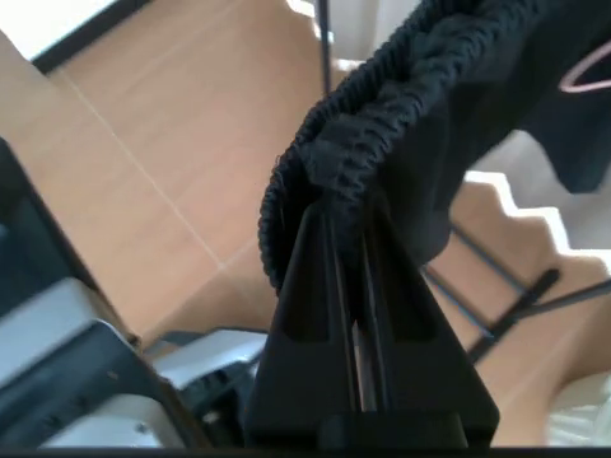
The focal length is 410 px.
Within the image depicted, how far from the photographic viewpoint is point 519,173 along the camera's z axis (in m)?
1.17

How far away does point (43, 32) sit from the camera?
155.8 centimetres

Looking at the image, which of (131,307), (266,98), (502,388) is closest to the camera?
(502,388)

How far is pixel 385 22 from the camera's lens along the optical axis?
1.15 meters

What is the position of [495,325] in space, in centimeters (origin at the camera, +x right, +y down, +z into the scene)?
(54.7, 27.6, 117.0)

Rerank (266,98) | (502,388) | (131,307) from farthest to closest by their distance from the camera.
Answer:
(266,98) > (131,307) > (502,388)

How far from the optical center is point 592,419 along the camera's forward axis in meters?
0.81

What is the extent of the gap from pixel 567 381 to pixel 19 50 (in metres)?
2.13

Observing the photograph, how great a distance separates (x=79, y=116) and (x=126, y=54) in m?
0.32

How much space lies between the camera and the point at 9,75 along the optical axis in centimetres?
165.1

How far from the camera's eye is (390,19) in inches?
44.17

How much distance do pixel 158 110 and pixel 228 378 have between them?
1.04 meters

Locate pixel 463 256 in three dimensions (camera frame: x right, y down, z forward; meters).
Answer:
(0.487, 0.084, 1.255)

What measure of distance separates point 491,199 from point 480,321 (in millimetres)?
393

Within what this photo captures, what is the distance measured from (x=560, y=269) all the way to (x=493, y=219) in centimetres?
23.9

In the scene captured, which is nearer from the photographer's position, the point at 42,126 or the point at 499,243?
the point at 499,243

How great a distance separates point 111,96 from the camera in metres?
1.58

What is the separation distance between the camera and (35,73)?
1.65 meters

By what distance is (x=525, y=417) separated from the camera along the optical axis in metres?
1.10

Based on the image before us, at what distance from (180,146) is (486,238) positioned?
1077 mm

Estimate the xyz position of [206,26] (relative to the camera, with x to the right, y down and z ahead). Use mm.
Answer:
(-391, -811, 1652)

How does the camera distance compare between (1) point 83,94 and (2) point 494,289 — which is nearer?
(2) point 494,289
